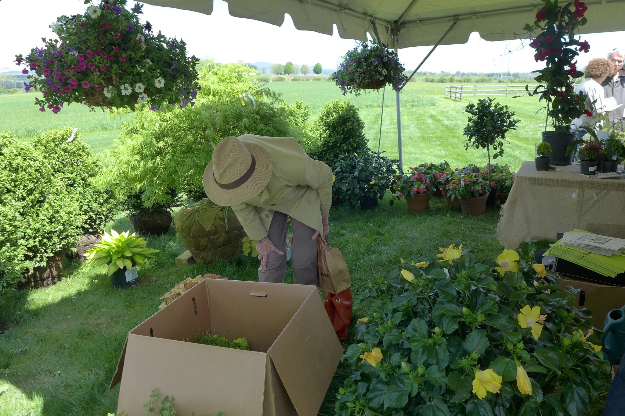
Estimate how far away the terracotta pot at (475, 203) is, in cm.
502.3
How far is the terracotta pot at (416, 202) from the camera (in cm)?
535.2
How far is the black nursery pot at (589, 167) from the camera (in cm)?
321.3
